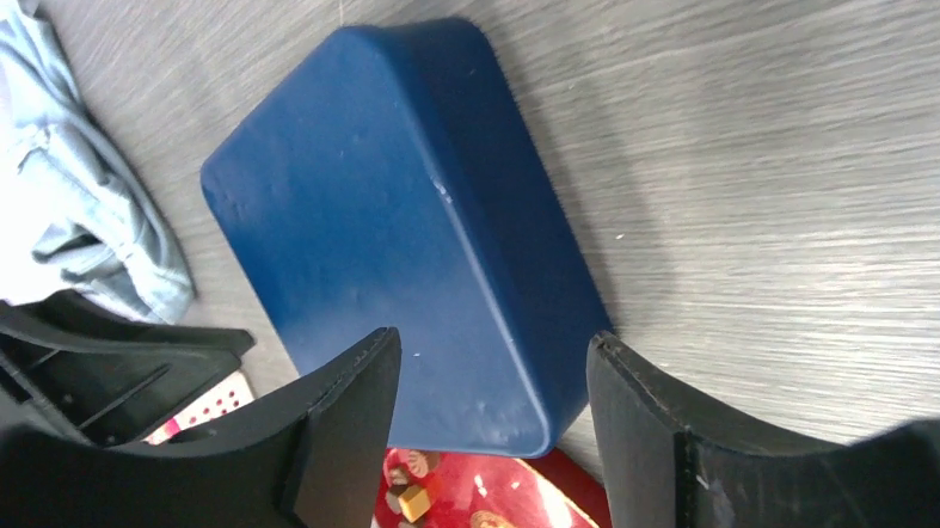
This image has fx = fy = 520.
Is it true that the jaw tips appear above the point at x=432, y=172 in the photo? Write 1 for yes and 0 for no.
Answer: 0
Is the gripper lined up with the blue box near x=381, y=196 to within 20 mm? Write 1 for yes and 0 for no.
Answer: 0
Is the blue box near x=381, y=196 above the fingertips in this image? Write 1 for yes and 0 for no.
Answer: 1
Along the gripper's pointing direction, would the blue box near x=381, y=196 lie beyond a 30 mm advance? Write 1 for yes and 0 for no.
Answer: 1
